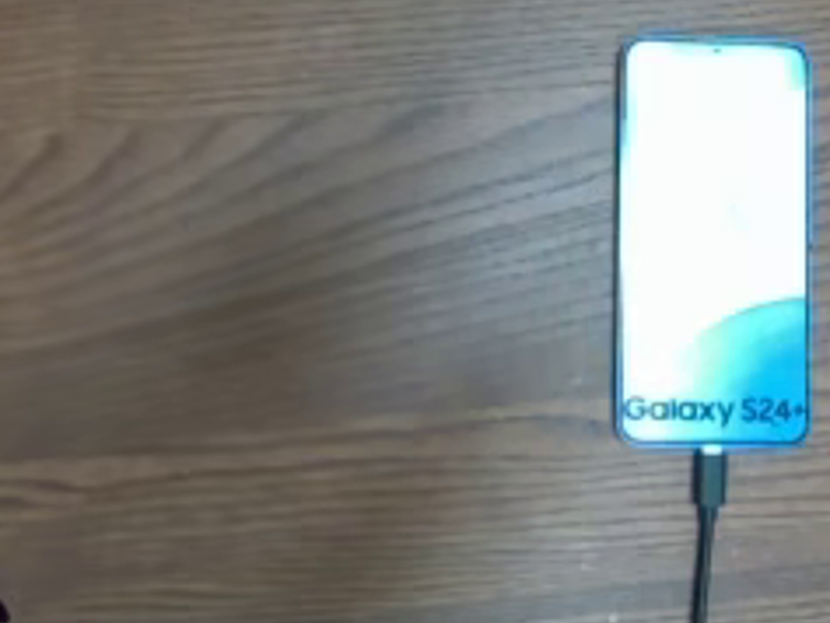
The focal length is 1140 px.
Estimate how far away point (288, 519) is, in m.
0.430
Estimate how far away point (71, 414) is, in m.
0.428
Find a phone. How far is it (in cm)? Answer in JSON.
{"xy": [716, 96], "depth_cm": 44.9}
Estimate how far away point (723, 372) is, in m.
0.439
